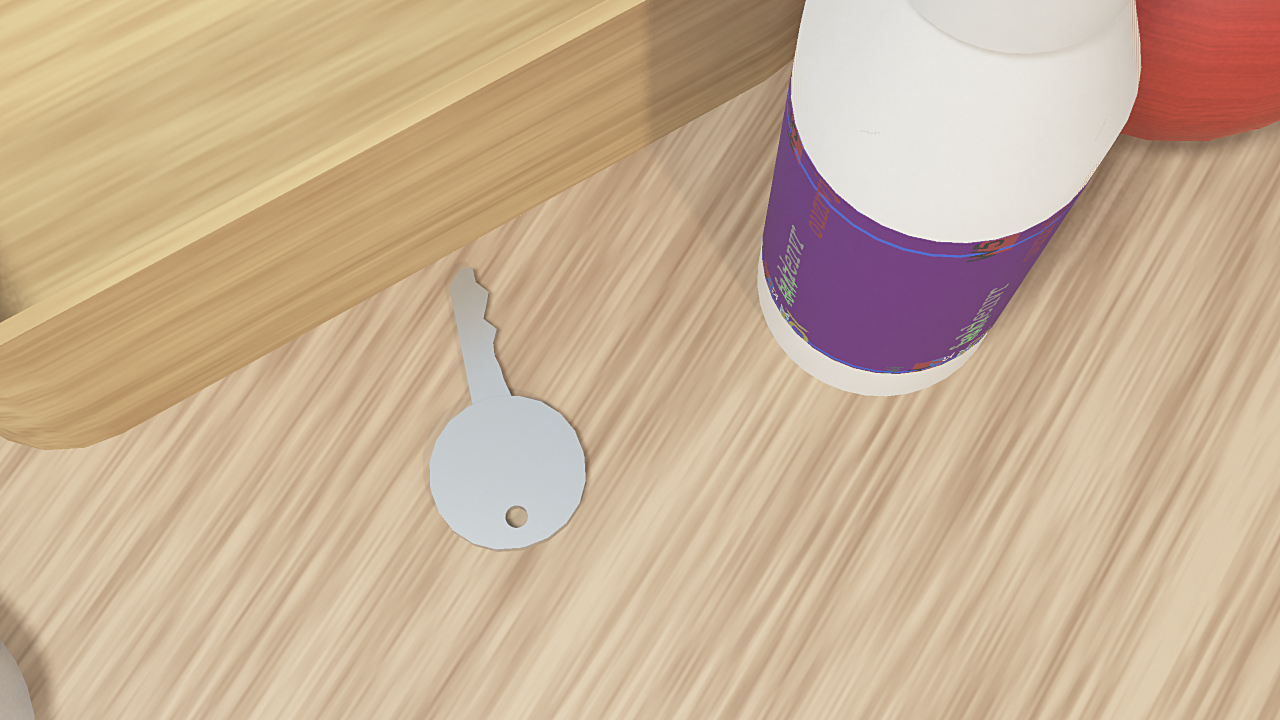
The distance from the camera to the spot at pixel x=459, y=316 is eleven inches.
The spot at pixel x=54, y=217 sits twelve inches from the camera.
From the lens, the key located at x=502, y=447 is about eleven inches away.
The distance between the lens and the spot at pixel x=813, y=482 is eleven inches.
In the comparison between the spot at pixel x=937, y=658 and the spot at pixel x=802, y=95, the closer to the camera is the spot at pixel x=802, y=95.
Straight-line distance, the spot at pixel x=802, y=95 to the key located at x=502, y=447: four inches.
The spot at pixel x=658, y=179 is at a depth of twelve inches.
